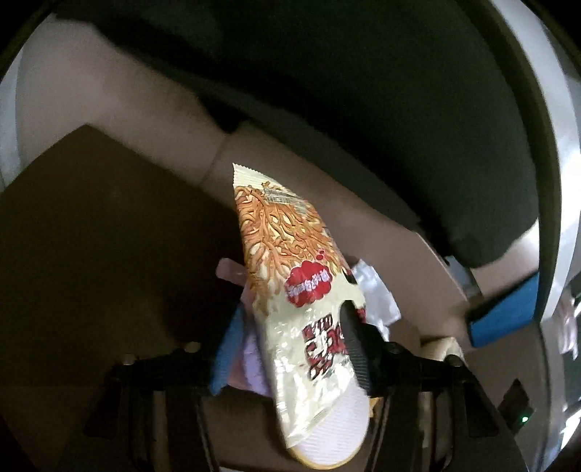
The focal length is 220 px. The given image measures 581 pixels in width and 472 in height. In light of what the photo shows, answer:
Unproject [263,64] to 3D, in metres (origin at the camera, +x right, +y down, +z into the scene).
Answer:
(-0.018, -0.119, 0.111)

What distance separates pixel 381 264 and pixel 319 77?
22.6 centimetres

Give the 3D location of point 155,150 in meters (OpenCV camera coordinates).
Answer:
(-0.131, -0.091, 0.172)

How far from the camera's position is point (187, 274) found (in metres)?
0.14

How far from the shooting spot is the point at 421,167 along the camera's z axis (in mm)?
148

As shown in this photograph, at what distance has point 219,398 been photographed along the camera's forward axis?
110 mm

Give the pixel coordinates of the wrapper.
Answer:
(290, 272)

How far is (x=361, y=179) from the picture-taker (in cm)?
17.4

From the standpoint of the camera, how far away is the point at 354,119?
0.13 m

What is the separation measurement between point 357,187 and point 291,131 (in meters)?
0.07

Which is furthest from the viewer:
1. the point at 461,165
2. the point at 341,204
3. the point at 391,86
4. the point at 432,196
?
the point at 341,204

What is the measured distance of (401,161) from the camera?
15.0 cm

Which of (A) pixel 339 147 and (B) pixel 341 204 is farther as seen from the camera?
(B) pixel 341 204

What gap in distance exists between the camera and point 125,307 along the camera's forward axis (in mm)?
103

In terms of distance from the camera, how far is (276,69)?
11.3 centimetres

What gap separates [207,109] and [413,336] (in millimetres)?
417

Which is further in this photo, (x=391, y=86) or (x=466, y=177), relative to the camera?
(x=466, y=177)

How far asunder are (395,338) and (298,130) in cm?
28.3
